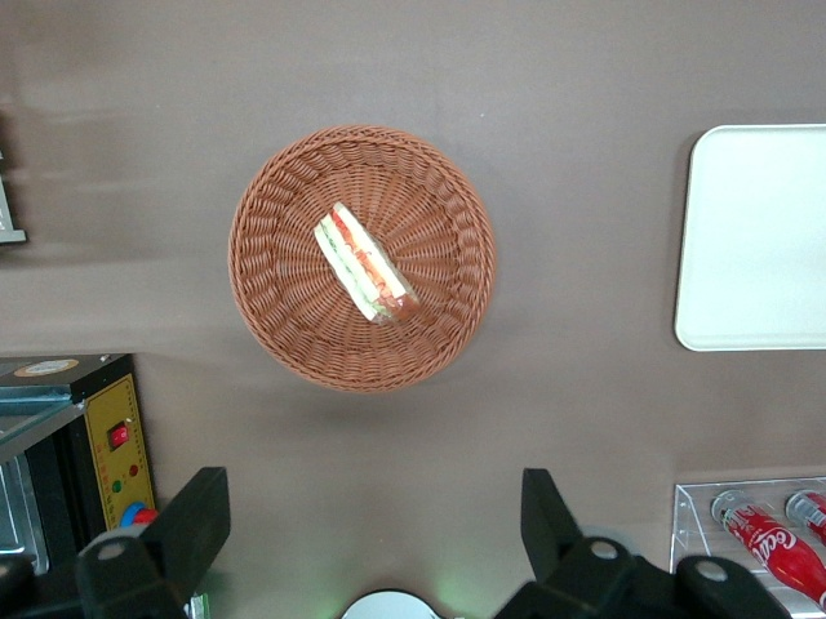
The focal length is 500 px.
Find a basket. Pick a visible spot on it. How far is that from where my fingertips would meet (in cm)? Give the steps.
Where the fingertips would meet: at (379, 476), depth ≈ 16.3 cm
Basket: at (414, 200), depth ≈ 57.1 cm
Ahead = object depth - fingertip depth = 57.1 - 16.3 = 40.8 cm
Right of the fingertips ≈ 1.0 cm
Down from the fingertips ≈ -18.4 cm
Total distance = √(ahead² + right² + down²) = √(40.8² + 1.0² + (-18.4)²) = 44.8 cm
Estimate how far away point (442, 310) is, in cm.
59.2
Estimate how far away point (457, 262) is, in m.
0.583
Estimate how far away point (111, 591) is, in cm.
9.1
